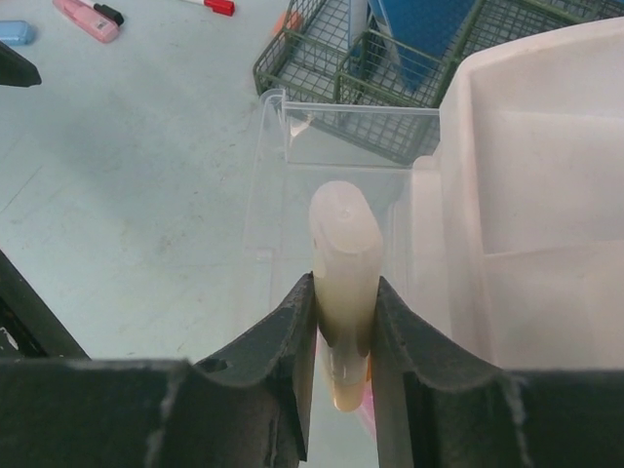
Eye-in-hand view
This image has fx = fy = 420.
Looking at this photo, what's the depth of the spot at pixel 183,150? 0.436 m
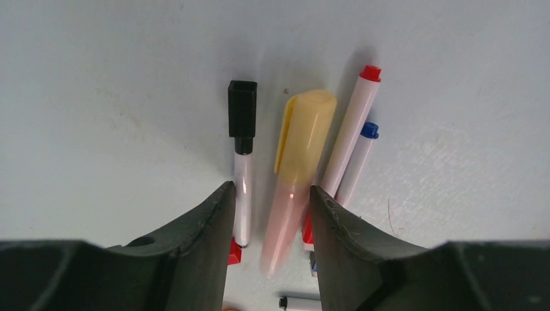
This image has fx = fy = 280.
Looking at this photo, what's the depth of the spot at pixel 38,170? 0.148 m
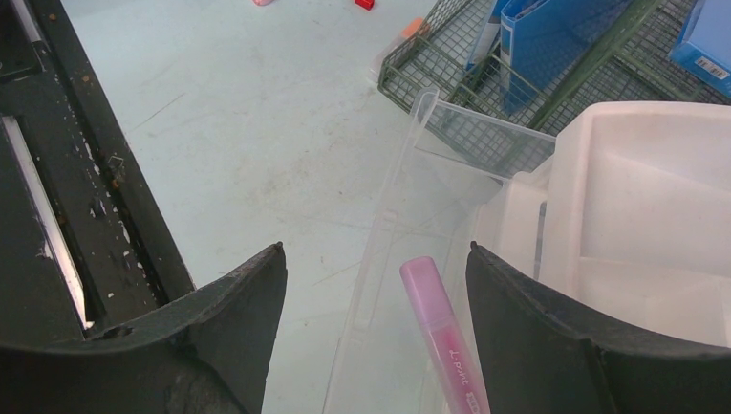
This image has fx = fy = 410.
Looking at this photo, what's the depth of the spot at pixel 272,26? 0.516 m
